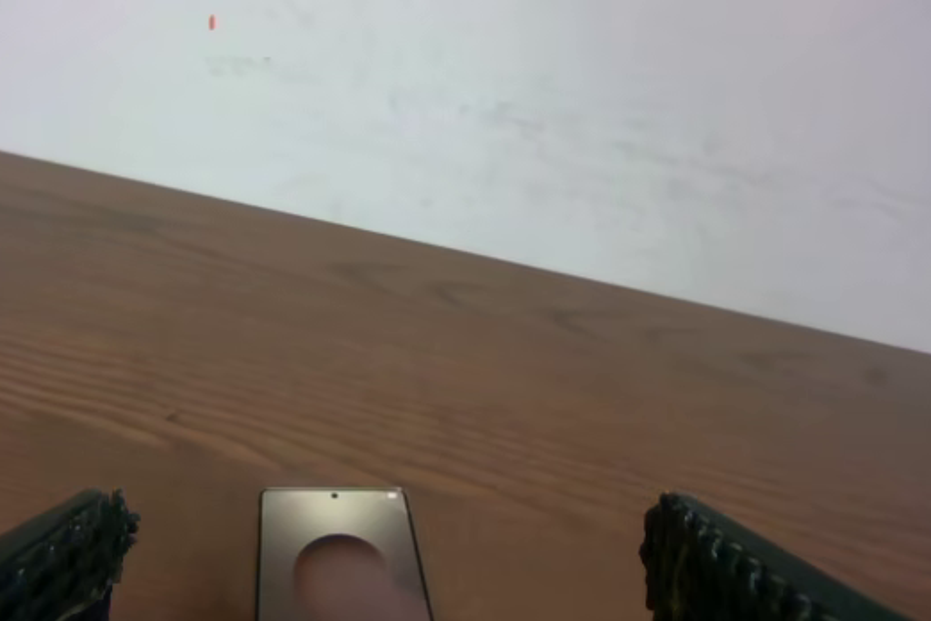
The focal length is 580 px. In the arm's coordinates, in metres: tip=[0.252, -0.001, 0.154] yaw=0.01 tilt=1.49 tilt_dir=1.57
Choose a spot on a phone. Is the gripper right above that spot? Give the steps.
Phone: pixel (341, 587)
Spot straight below the gripper: below the image
Gap right in the image ~ 0.013 m
Gap up in the image ~ 0.099 m
Image right, in the arm's axes = (cos(yaw), sin(yaw)) = (cos(0.01), sin(0.01)) = (1.000, 0.010)
Image up, in the arm's axes = (-sin(yaw), cos(yaw)) = (-0.010, 1.000)
Move = gap right * image right + gap up * image up = 0.013 * (1.000, 0.010) + 0.099 * (-0.010, 1.000) = (0.012, 0.099) m
Target = tip + move = (0.252, -0.001) + (0.012, 0.099) = (0.264, 0.098) m
Distance to move = sqrt(0.012**2 + 0.099**2) = 0.100 m
Lined up (within 0.02 m)? 0.100 >= 0.02, so no
